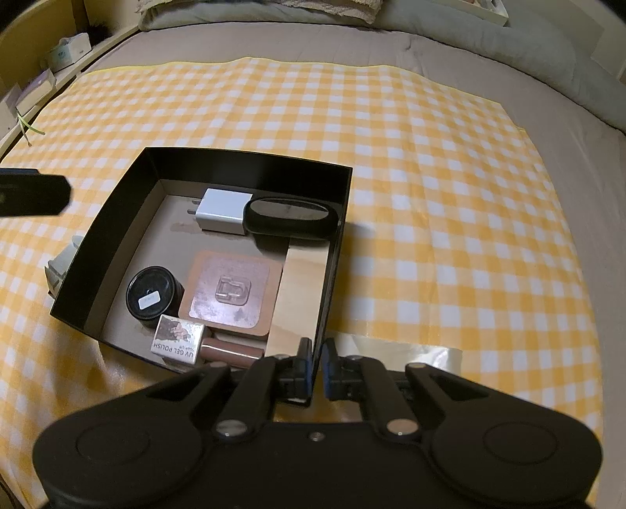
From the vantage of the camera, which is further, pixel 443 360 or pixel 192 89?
pixel 192 89

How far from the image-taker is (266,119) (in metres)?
0.355

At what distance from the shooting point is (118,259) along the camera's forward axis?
0.224m

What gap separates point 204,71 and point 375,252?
18.70 inches

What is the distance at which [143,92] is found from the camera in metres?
0.389

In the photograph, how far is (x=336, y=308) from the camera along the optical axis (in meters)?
0.241

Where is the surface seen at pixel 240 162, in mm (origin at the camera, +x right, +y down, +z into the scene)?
(-67, -94, 235)

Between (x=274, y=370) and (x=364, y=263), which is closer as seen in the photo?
(x=274, y=370)

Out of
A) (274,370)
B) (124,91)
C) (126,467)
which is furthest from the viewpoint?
(124,91)

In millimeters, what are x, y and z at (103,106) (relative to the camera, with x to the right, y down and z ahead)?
(-398, -305, 366)

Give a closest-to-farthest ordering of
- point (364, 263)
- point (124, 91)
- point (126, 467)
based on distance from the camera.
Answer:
point (126, 467) < point (364, 263) < point (124, 91)

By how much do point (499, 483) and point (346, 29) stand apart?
2.837 ft

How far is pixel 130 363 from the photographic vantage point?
0.669ft

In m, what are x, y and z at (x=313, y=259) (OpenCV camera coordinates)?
(-0.003, -0.009, 0.238)

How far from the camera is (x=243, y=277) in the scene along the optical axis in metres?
0.231

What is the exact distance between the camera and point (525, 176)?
1.119 feet

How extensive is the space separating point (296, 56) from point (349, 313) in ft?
1.697

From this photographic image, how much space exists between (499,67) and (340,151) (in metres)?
0.718

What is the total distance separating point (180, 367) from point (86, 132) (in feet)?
1.449

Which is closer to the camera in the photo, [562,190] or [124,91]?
[562,190]

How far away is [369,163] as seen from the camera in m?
0.321

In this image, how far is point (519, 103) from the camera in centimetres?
46.5

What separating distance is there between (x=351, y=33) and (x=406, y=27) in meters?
0.172
